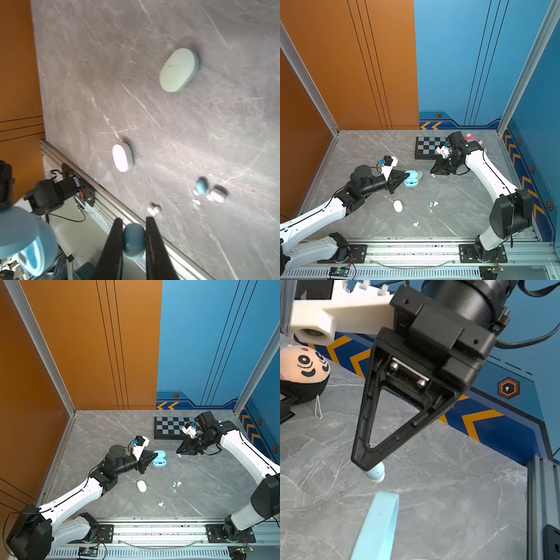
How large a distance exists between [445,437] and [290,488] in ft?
1.180

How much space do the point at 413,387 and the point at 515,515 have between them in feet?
1.381

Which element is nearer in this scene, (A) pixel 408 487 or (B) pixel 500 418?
(A) pixel 408 487

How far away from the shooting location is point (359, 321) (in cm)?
21.7

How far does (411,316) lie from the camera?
175mm

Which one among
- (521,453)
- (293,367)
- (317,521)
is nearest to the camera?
(317,521)

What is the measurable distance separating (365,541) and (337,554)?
0.296 metres

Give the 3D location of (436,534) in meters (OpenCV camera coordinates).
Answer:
(0.019, 0.157, 0.435)

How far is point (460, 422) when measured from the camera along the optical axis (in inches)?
29.78

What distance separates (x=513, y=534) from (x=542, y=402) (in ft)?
0.976

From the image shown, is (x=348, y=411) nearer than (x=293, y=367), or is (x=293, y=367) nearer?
(x=293, y=367)

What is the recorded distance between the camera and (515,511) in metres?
0.556

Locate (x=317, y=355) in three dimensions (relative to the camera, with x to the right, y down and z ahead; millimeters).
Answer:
(-195, -117, 515)

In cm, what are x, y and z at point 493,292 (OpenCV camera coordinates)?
(4.5, -7.9, 20.7)

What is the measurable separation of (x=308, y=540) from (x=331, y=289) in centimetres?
27.7

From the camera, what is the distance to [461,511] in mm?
495

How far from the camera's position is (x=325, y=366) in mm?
523

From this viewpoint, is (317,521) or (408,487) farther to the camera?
(408,487)

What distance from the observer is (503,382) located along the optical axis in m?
0.695

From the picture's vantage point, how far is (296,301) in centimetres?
20.0

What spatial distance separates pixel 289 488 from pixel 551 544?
1.363 feet

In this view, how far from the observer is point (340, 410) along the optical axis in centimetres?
56.7

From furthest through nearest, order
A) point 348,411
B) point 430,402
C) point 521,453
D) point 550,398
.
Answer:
point 521,453
point 550,398
point 348,411
point 430,402
